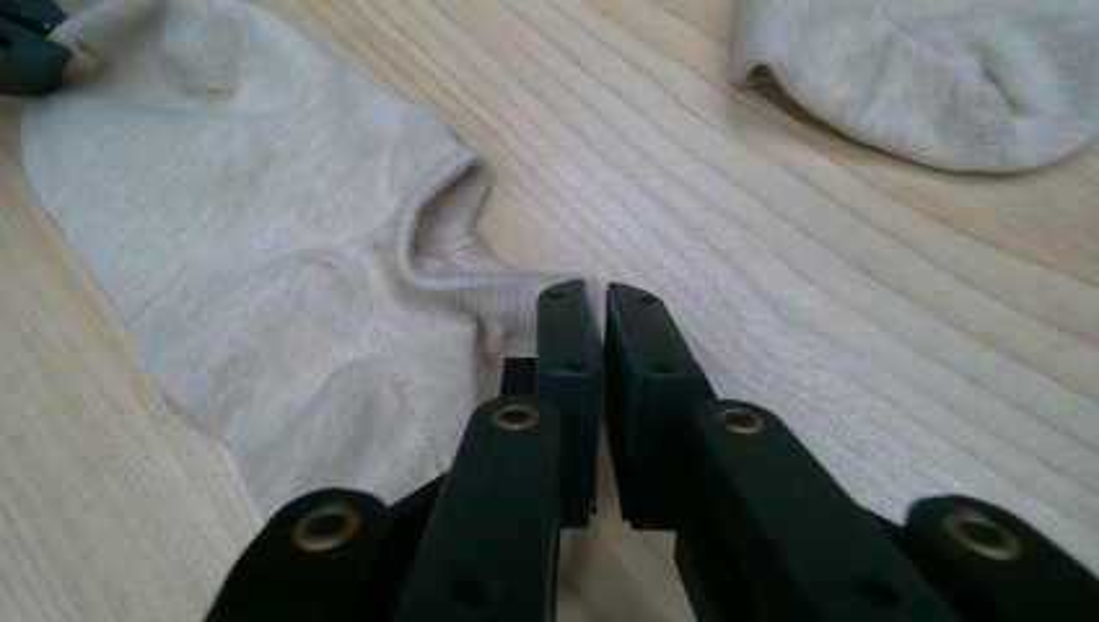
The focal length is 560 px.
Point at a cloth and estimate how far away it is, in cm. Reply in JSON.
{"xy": [260, 195], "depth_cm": 13.1}
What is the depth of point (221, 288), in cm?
12.5
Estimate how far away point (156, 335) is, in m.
0.123
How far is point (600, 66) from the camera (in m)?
0.143
